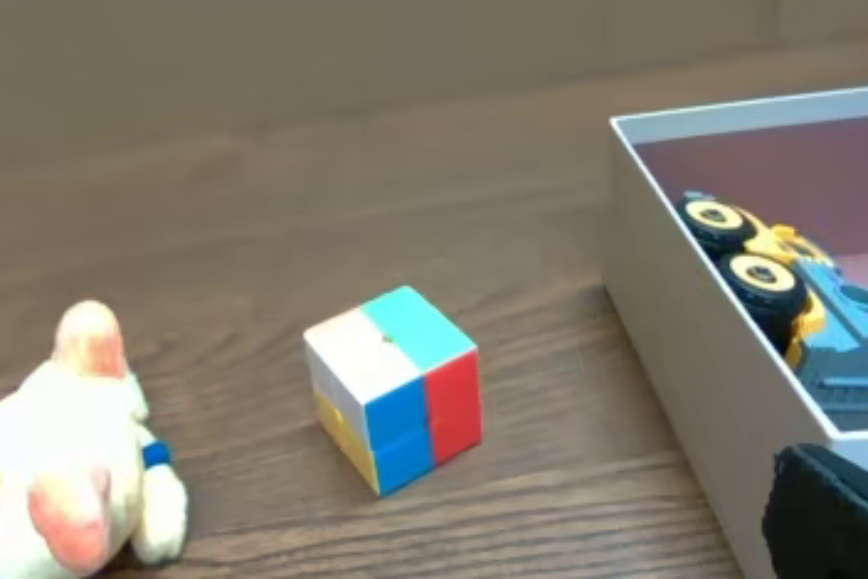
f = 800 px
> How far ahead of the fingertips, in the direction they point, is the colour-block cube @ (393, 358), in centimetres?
Roughly 16.3 centimetres.
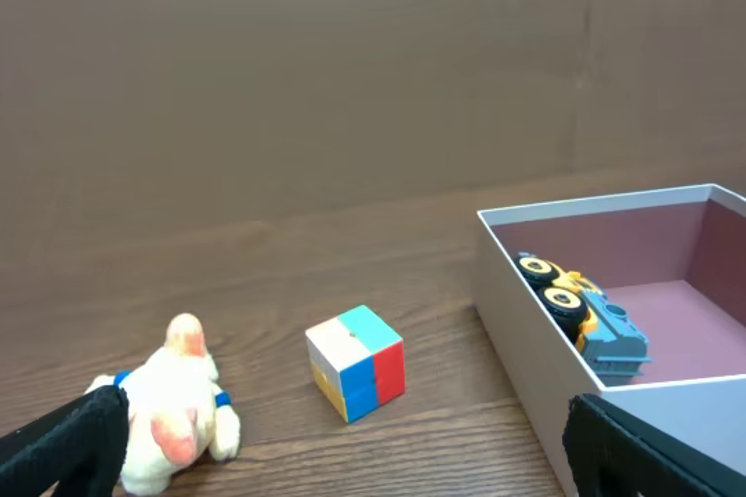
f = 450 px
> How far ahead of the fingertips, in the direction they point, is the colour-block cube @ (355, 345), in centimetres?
Roughly 16.3 centimetres.
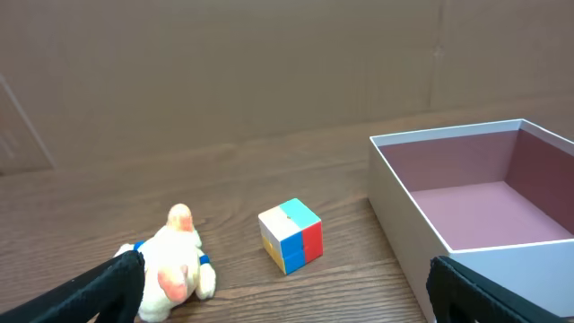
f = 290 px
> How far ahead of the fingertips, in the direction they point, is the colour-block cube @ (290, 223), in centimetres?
Roughly 16.3 centimetres.
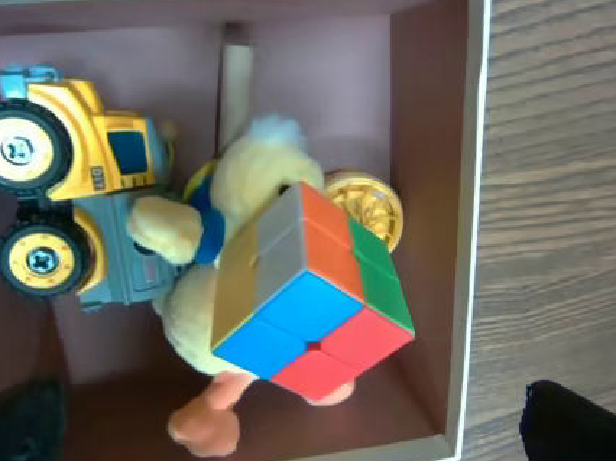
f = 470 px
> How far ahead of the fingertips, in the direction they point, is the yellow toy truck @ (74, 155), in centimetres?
Roughly 9.8 centimetres.
